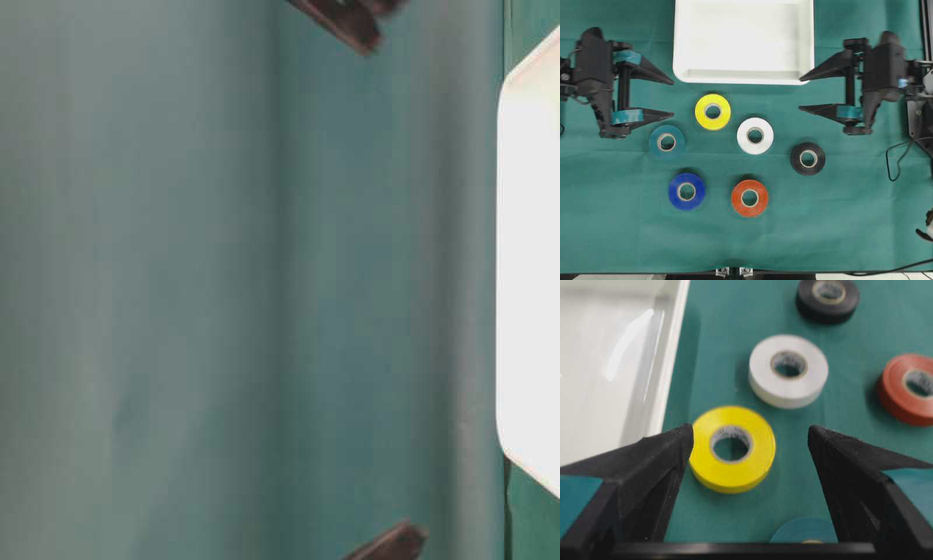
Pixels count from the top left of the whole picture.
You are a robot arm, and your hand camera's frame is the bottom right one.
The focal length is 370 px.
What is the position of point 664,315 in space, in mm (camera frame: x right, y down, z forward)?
(-82, -109, 398)

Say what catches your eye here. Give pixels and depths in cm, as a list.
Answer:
- yellow roll (758, 449): 30.7 cm

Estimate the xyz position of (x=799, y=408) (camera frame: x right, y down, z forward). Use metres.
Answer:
(0.056, -0.009, 0.354)

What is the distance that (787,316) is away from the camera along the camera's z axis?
416 mm

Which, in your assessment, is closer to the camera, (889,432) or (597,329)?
(889,432)

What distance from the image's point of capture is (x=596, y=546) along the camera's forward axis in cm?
8.6

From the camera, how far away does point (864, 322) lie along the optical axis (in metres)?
0.419

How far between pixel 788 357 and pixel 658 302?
160 millimetres

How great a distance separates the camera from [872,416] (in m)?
0.355

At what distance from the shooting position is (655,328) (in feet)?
1.279

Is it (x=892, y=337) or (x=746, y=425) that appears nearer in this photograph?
(x=746, y=425)

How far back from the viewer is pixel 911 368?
1.198ft

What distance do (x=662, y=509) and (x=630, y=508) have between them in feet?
0.103

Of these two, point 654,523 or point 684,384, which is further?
point 684,384

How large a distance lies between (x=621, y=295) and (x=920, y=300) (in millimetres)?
350

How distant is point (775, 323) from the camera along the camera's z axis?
40.9 centimetres

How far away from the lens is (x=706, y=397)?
352 millimetres

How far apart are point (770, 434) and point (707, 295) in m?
0.198
